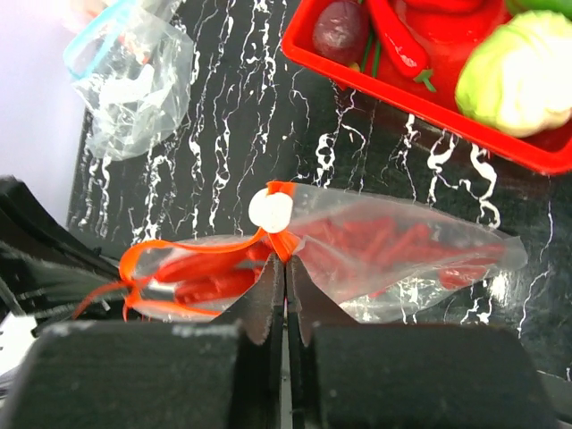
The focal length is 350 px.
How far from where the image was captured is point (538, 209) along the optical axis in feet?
1.03

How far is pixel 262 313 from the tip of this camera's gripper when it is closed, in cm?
6.4

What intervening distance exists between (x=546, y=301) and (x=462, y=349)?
0.35m

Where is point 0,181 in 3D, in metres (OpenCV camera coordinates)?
(-0.214, -0.027, 0.257)

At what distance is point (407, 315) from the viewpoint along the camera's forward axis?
360 mm

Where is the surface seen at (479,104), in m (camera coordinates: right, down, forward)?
(0.151, -0.091, 0.275)

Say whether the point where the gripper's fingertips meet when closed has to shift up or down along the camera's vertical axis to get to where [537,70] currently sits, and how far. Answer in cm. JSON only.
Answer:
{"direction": "up", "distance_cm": 12.3}

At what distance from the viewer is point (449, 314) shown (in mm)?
342

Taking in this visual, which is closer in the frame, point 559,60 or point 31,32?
point 559,60

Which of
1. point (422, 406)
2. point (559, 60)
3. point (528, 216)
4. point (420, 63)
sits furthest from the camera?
point (420, 63)

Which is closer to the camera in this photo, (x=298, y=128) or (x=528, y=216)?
(x=528, y=216)

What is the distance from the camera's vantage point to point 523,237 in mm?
317

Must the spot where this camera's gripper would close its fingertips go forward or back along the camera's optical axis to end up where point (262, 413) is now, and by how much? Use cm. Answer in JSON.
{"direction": "back", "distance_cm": 8.9}

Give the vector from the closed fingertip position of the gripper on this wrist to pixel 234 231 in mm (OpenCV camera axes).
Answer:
(-74, -2, 332)

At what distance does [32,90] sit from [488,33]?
750 mm

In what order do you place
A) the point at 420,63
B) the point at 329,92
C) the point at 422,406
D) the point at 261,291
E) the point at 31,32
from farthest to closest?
the point at 31,32, the point at 329,92, the point at 420,63, the point at 261,291, the point at 422,406

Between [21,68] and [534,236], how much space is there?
831mm

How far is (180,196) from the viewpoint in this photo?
53.8 centimetres

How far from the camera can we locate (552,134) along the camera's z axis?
0.28 m

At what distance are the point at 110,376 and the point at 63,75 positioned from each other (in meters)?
0.84

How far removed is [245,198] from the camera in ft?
1.56

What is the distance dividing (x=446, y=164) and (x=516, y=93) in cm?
10.9

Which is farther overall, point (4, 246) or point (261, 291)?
point (4, 246)

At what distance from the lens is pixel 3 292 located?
0.26 meters

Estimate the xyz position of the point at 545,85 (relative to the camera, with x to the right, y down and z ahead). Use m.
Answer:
(0.180, -0.093, 0.243)

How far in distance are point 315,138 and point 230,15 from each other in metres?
0.25

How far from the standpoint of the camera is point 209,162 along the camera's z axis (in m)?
0.51
